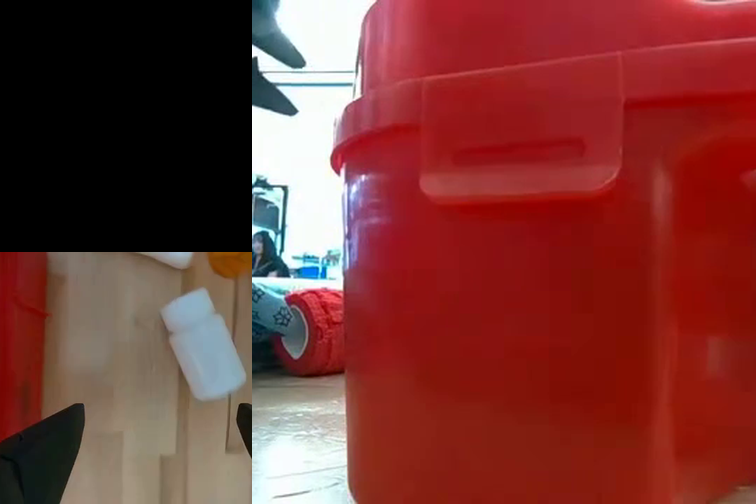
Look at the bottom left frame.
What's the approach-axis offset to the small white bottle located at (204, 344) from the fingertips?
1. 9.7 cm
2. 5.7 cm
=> 2.
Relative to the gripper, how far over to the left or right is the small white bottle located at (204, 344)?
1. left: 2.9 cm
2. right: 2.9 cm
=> 2.
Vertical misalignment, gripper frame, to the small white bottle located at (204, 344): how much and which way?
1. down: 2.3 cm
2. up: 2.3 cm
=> 2.
